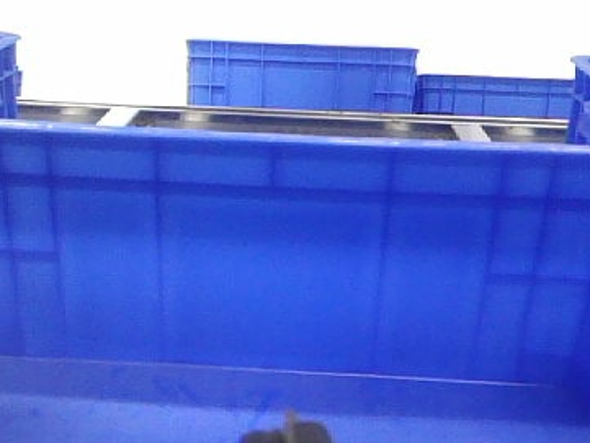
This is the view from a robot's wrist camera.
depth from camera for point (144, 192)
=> Approximately 485 mm.
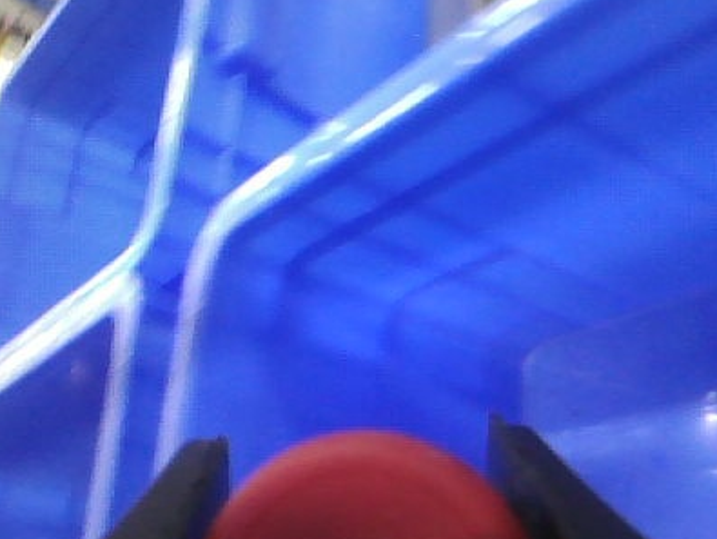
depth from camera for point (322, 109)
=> Approximately 467 mm.
